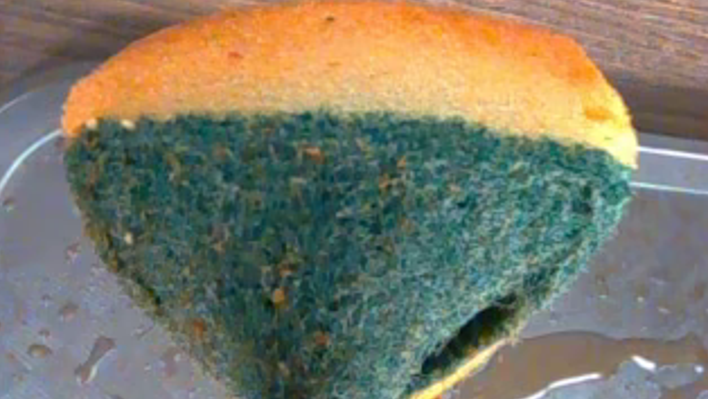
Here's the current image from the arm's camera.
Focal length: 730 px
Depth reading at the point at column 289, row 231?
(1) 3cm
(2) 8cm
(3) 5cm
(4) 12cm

(2) 8cm

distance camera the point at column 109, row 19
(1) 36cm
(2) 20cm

(2) 20cm

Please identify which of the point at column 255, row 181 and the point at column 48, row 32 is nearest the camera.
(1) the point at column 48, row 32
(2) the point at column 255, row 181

(2) the point at column 255, row 181

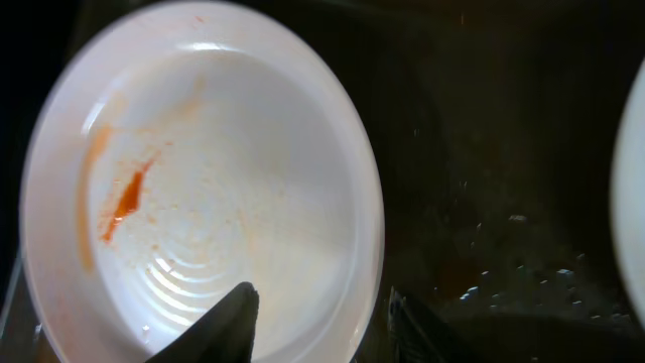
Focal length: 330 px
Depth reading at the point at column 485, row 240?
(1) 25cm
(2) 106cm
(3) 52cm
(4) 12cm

(4) 12cm

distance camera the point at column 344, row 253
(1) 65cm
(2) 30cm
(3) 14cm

(3) 14cm

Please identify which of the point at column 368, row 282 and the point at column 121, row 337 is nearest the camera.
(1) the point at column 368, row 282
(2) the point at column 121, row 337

(1) the point at column 368, row 282

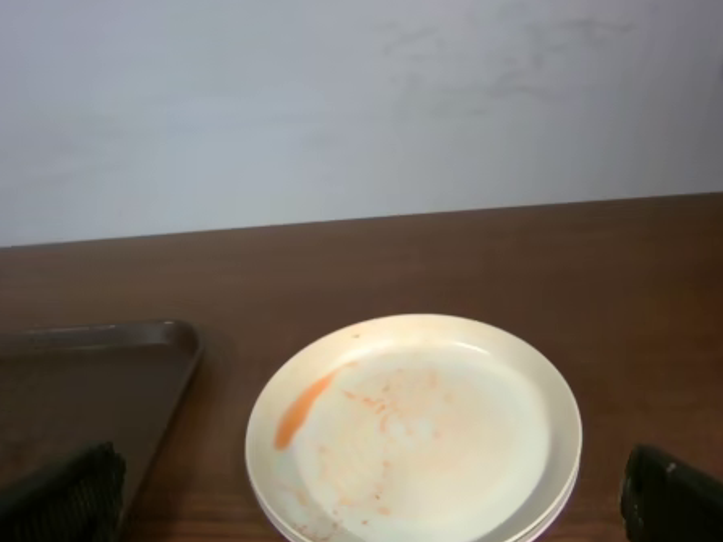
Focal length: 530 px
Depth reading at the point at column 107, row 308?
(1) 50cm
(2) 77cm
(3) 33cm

(1) 50cm

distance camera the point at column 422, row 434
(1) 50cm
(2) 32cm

(2) 32cm

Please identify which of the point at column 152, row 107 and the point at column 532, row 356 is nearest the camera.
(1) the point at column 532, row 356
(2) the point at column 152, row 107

(1) the point at column 532, row 356

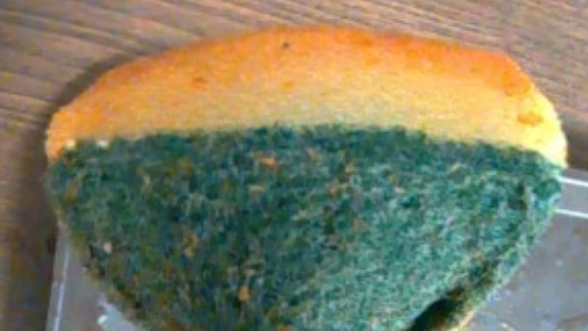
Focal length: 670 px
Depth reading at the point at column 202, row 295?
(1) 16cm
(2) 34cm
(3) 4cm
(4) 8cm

(4) 8cm

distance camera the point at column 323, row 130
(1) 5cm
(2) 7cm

(2) 7cm

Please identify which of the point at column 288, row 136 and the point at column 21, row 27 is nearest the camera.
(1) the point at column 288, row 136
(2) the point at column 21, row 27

(1) the point at column 288, row 136

